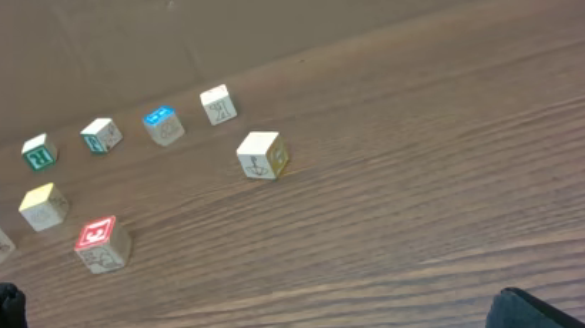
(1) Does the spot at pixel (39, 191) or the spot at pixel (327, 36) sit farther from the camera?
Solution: The spot at pixel (327, 36).
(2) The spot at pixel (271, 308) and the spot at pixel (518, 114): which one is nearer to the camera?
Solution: The spot at pixel (271, 308).
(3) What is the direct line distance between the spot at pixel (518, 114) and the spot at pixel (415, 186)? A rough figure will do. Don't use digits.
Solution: One hundred six millimetres.
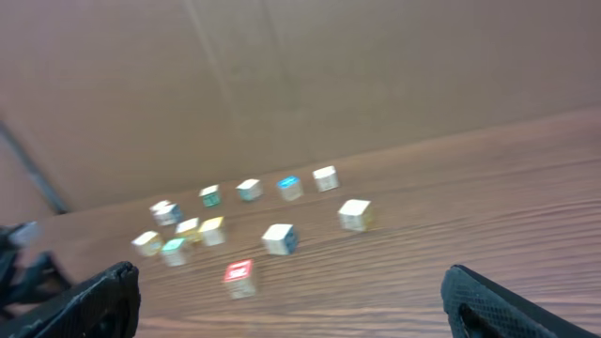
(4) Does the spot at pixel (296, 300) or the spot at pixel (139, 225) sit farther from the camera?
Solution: The spot at pixel (139, 225).
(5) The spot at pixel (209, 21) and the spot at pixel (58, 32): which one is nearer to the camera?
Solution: The spot at pixel (209, 21).
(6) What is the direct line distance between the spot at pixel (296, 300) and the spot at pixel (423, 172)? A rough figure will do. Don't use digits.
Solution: Two hundred eighty-five millimetres.
